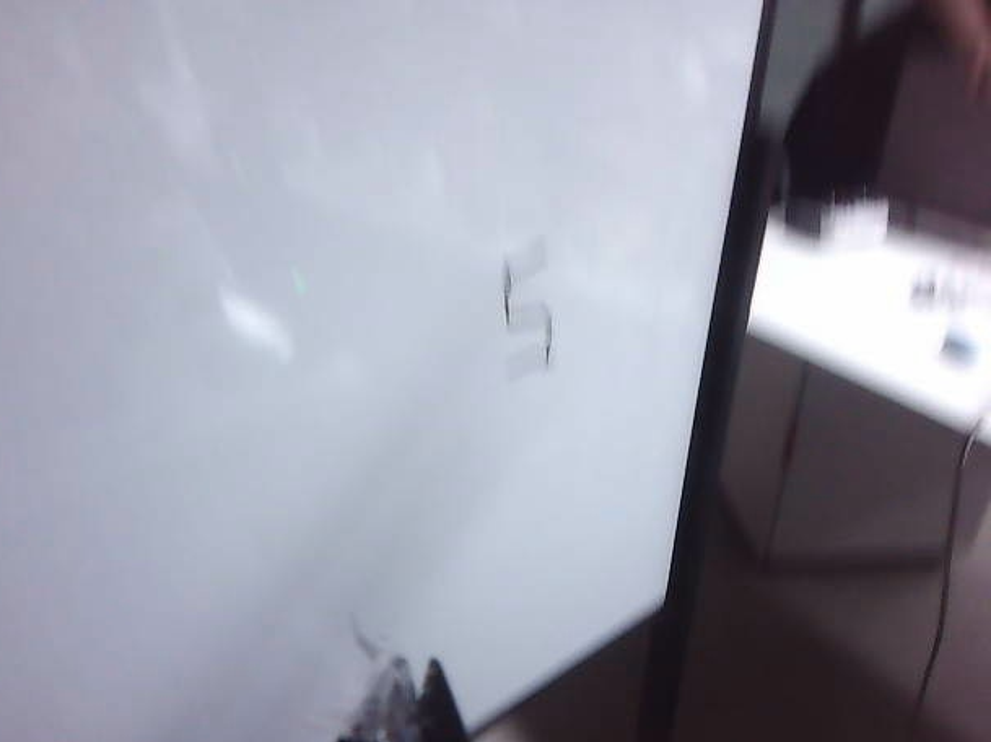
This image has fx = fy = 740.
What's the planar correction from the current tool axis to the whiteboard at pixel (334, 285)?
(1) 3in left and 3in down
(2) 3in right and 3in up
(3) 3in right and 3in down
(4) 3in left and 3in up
(1)
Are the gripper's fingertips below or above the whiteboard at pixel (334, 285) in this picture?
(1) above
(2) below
(2)
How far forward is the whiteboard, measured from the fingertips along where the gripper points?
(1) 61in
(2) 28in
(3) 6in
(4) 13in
(4)
